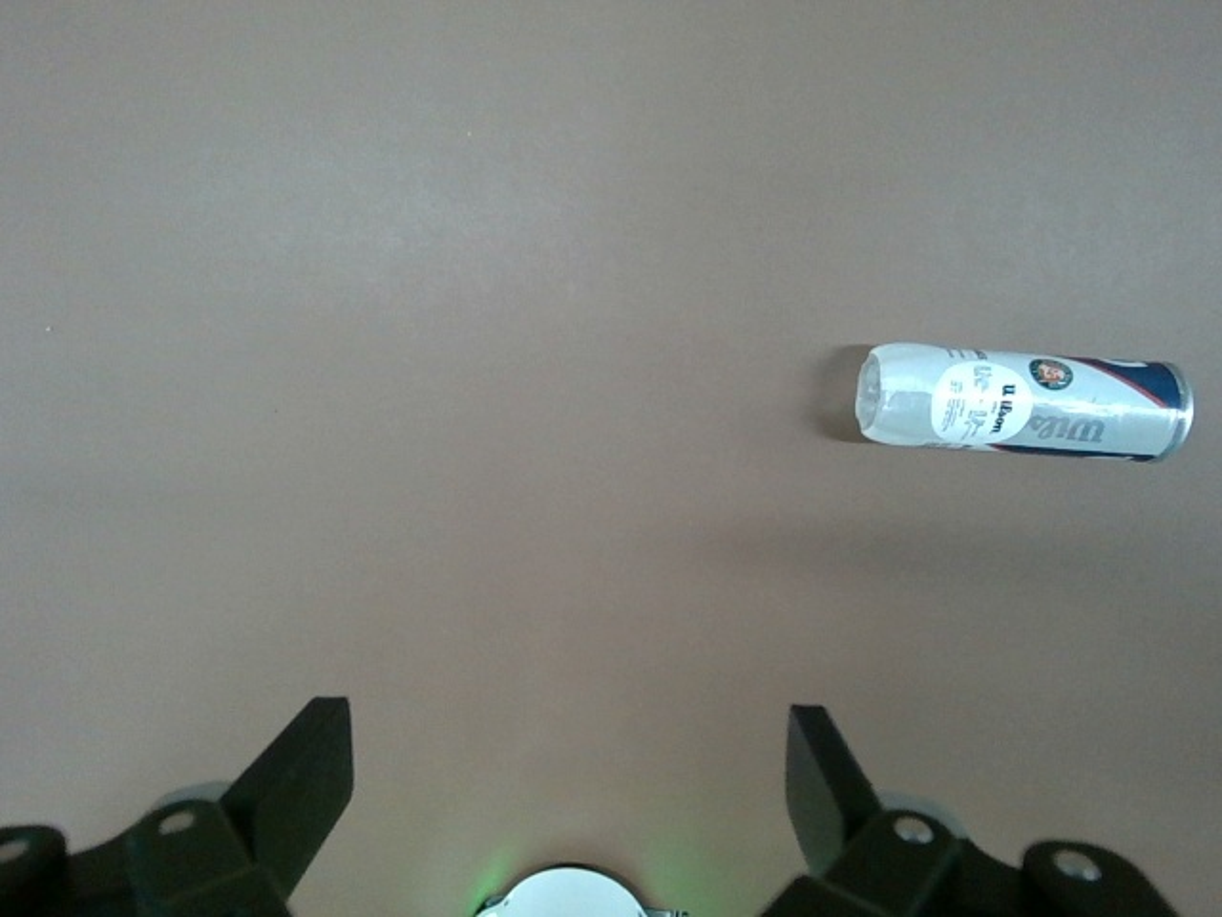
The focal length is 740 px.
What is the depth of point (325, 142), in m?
0.563
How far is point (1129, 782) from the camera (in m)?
0.645
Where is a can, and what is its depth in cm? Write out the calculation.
Pixel: (930, 396)
Edges: (1021, 451), (1028, 354)
Apparent size = sqrt((1028 - 1021)**2 + (451 - 354)**2) = 97 px
True size ~ 6.9 cm
Distance = focal length * true size / apparent size = 740 * 6.9 / 97 = 52.6 cm
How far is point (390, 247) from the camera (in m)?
0.578
